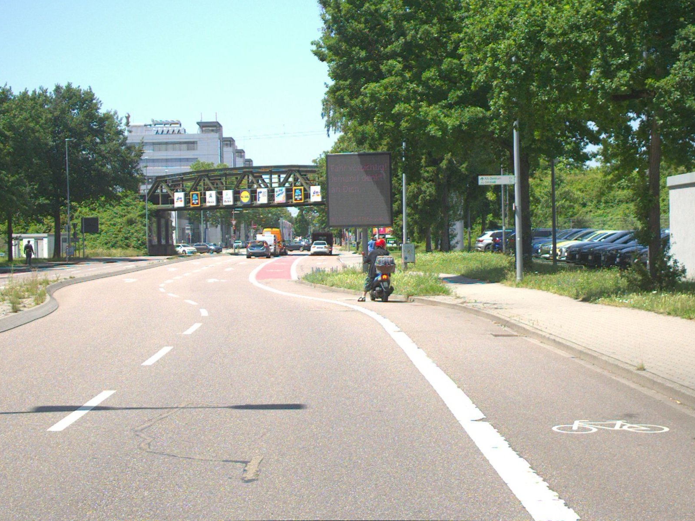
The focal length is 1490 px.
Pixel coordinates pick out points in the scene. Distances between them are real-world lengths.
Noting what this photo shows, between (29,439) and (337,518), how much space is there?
3.82 m

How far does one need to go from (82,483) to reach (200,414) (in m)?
3.62

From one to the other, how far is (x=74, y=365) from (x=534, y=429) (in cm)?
767

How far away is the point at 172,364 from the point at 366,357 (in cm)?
256

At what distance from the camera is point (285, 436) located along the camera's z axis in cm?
1151

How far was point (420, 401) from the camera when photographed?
13857 mm

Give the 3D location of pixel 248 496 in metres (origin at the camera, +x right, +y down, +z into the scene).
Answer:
(-0.58, 1.38, 8.76)

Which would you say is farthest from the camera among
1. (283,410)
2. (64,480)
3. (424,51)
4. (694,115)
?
(424,51)

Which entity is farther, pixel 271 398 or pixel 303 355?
pixel 303 355

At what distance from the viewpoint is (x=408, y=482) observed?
30.5 ft

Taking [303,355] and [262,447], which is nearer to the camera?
[262,447]

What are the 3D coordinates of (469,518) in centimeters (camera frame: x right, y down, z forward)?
(66, 139, 811)

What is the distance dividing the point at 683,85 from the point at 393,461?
62.1ft

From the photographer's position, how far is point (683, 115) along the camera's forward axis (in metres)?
28.4

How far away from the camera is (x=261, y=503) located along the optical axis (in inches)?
337

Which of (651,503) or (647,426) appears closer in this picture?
(651,503)

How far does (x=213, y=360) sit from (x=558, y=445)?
8.37 metres

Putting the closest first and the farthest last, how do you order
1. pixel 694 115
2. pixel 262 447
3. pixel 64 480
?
pixel 64 480, pixel 262 447, pixel 694 115

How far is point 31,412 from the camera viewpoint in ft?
42.9

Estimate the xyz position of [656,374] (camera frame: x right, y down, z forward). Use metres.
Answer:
(3.18, 1.16, 15.31)

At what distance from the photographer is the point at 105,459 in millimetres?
10226

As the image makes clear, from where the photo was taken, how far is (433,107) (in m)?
46.4

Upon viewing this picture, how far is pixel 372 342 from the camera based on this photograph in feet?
71.1
